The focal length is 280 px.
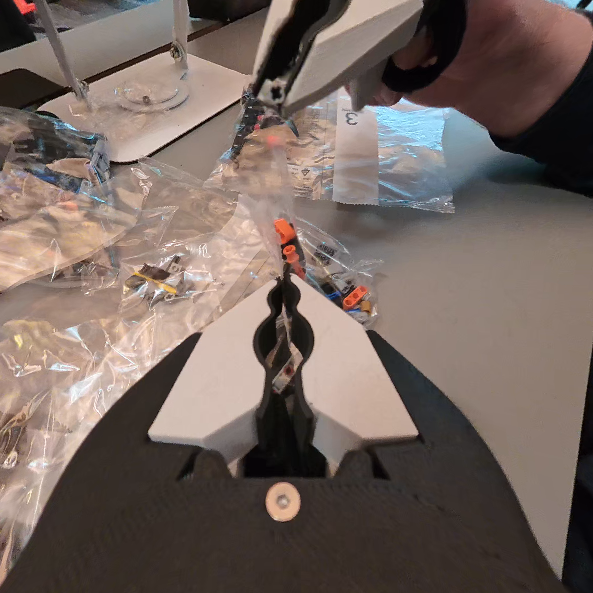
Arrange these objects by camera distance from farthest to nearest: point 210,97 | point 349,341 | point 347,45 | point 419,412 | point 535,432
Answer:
point 210,97 → point 535,432 → point 347,45 → point 349,341 → point 419,412

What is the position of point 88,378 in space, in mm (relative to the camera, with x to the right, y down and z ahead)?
(-126, 50, 161)

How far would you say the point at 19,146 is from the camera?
22.9 cm

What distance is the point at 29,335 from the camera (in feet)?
0.544

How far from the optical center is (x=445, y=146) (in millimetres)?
322

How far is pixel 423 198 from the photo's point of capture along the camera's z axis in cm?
27.5

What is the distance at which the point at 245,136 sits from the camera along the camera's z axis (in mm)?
289

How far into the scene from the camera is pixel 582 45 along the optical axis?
0.712 feet

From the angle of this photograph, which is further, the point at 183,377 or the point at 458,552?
the point at 183,377

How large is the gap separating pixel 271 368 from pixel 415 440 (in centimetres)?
11.7

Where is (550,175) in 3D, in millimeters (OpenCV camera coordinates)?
(251, -119, 296)

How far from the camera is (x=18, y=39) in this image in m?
0.868

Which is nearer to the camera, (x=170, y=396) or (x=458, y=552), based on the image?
(x=458, y=552)

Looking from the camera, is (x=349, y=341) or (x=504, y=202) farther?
(x=504, y=202)

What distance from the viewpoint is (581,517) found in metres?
0.252

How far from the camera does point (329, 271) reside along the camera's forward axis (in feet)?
0.726

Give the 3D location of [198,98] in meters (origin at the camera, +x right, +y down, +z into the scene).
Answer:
(-0.121, -0.240, 0.348)

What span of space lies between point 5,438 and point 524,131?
1.368 ft

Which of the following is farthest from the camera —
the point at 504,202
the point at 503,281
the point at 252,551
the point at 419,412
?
the point at 504,202

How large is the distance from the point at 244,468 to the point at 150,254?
0.169m

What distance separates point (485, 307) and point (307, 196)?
0.174m

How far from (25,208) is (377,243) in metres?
0.275
